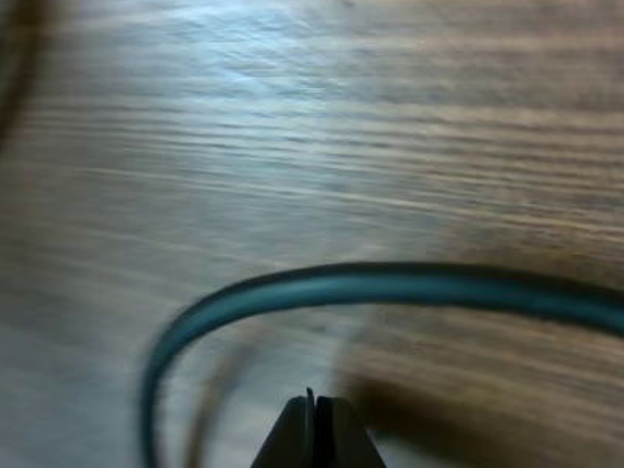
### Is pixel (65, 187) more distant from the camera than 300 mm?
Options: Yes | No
No

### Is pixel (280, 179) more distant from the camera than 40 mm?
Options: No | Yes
Yes

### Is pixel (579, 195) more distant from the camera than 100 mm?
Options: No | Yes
No

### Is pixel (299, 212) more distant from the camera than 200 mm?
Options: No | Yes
No

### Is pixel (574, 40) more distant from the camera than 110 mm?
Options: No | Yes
No

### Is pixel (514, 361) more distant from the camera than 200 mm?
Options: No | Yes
No

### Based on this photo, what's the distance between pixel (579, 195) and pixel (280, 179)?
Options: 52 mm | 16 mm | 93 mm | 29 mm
52 mm

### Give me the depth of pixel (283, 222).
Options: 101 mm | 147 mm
101 mm

